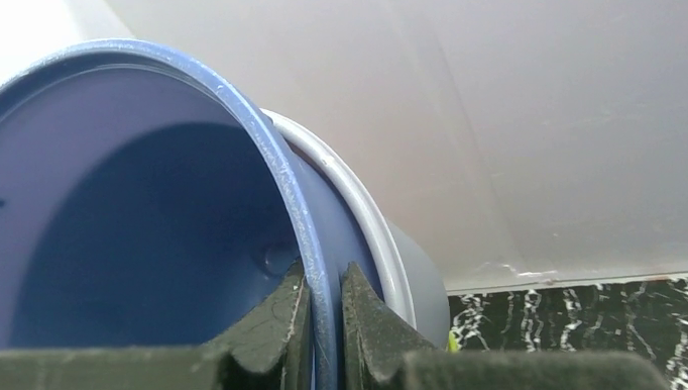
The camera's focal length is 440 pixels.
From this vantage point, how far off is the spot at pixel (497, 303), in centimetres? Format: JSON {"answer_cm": 78}
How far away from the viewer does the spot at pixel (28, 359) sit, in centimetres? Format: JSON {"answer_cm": 3}
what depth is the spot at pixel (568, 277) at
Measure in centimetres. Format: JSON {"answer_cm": 75}
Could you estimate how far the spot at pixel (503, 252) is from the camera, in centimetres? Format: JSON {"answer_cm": 78}
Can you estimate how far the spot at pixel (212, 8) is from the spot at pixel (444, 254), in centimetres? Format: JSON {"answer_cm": 58}
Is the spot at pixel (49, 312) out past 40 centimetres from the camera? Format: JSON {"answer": false}
